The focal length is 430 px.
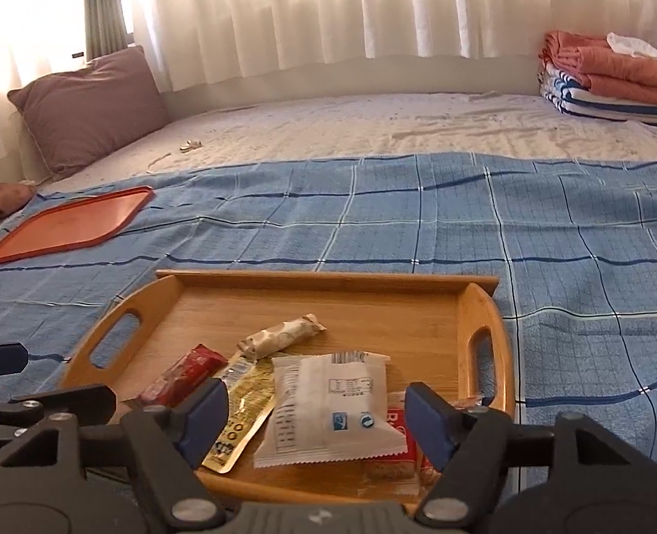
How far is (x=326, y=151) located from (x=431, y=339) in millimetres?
659

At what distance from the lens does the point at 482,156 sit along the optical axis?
71.4 cm

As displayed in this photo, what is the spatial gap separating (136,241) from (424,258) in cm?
43.5

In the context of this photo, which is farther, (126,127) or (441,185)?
(126,127)

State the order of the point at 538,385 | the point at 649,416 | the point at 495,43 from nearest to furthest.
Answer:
the point at 649,416
the point at 538,385
the point at 495,43

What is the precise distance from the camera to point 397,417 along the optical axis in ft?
0.878

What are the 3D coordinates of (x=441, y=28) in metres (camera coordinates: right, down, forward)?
(0.399, -0.842, 1.317)

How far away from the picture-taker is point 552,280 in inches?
16.00

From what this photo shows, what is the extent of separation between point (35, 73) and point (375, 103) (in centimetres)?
124.4

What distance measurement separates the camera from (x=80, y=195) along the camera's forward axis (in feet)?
3.152

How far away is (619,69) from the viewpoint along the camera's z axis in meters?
0.924

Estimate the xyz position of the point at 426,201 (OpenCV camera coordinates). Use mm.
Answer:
(143, -97, 617)

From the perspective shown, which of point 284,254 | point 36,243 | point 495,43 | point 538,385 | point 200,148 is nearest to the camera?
point 538,385

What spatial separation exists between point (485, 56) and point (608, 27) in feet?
1.744

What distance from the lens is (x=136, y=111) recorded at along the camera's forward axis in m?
1.501

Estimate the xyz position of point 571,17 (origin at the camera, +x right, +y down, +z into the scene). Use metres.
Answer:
(0.885, -0.919, 1.195)

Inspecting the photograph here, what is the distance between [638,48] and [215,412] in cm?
157.9

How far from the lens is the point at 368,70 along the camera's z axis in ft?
4.853

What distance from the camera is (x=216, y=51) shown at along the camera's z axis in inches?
60.73

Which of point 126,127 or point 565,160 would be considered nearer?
point 565,160

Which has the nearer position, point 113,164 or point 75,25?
point 113,164

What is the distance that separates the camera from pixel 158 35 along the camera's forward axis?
1525 millimetres

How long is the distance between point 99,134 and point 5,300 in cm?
103.6
